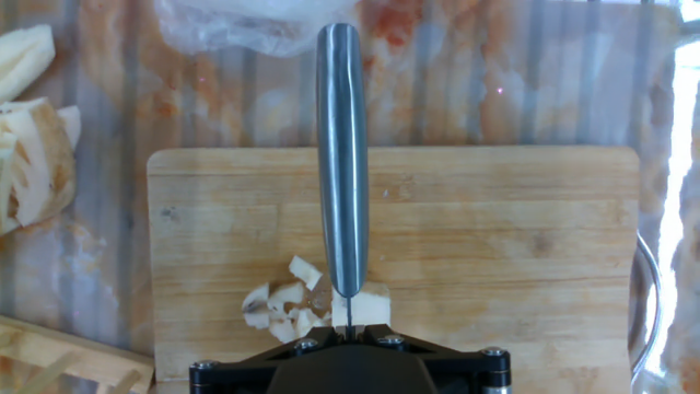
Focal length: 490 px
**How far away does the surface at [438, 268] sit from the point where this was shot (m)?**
Around 0.344 m.

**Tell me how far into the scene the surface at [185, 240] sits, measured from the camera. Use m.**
Around 0.334 m.

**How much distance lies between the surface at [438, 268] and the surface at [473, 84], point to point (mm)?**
Around 133 mm.

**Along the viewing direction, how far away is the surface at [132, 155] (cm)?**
Around 34.5 cm.

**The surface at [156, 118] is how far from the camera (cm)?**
Around 34.4 cm.

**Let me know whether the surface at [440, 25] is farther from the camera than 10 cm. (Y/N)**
Y.

